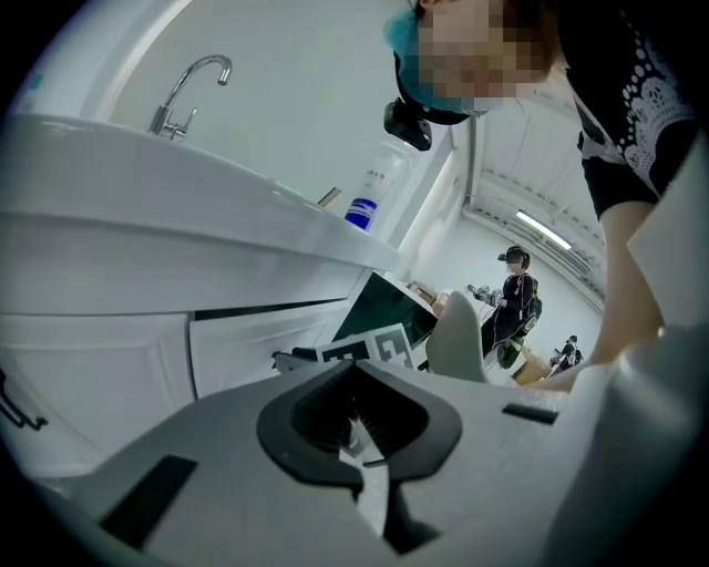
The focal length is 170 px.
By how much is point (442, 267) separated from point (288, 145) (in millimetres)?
3631

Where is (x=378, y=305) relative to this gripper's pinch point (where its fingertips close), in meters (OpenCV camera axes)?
(0.116, 0.071, 0.672)

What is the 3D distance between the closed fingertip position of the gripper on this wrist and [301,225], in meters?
0.117

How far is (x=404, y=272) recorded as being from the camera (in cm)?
278.9

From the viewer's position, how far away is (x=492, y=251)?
9.853ft

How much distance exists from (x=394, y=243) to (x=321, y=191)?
4.437 feet

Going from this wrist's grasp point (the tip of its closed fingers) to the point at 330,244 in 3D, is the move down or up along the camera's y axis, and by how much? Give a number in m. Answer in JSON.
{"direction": "up", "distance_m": 0.091}

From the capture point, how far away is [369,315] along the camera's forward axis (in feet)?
2.700

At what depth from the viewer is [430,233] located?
2.667 metres

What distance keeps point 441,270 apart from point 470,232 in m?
1.152

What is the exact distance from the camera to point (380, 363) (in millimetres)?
99

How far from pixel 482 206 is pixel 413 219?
2499mm

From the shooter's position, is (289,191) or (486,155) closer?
(289,191)

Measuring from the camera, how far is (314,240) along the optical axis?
0.159 metres

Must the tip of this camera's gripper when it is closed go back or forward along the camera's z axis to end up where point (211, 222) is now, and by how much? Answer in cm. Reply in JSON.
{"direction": "back", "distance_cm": 2.7}

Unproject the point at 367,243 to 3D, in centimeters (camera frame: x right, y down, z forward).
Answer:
(2.1, -5.1, 23.2)

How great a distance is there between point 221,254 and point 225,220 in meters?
0.056

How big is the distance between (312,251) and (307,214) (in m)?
0.041

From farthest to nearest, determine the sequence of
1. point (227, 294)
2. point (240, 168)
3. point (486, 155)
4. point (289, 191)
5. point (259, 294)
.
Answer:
point (486, 155) → point (259, 294) → point (227, 294) → point (289, 191) → point (240, 168)

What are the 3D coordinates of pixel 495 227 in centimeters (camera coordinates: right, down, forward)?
(315.5, -113.5, 291.3)

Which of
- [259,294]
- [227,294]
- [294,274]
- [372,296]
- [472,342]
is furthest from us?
[372,296]

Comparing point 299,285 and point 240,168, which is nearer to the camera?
point 240,168

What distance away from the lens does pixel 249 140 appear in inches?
19.05

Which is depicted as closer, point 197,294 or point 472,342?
point 197,294

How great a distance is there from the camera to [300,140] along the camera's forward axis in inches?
24.86

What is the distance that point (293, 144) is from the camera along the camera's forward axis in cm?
62.2

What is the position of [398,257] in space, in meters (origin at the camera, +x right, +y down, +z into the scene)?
(0.099, -0.047, 0.351)
